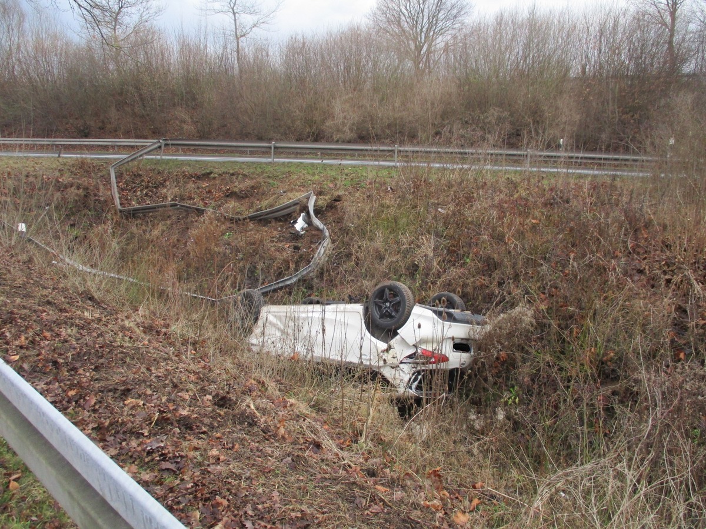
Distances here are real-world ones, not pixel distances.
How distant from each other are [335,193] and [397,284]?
21.8ft

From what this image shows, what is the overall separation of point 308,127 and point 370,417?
59.6ft

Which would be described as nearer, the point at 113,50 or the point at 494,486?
the point at 494,486

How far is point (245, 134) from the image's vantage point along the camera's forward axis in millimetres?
21953

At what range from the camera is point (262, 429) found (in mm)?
4086

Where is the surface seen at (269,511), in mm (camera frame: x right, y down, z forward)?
(-479, 1420, 3031)

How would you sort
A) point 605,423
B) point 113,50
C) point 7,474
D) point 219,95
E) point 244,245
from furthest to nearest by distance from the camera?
point 219,95, point 113,50, point 244,245, point 605,423, point 7,474

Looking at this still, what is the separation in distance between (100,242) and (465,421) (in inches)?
395

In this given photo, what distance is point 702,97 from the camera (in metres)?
14.1

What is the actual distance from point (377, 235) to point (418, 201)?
1241 millimetres

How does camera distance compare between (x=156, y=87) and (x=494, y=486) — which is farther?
(x=156, y=87)

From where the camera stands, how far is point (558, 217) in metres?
9.81

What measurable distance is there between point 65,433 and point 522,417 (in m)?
5.49

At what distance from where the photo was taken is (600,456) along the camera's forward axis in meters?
5.48

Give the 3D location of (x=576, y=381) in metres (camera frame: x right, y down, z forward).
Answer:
(2.90, 1.52, 6.83)

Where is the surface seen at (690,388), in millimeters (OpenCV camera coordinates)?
(3253, 1200, 5078)

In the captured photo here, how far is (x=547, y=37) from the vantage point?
2098 centimetres

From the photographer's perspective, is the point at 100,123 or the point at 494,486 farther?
the point at 100,123

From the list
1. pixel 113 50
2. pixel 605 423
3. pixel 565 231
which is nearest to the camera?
pixel 605 423

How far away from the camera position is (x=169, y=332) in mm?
5988

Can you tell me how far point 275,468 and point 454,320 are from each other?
12.6 ft

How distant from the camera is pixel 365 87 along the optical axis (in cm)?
2217

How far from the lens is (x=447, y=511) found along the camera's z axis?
3785mm
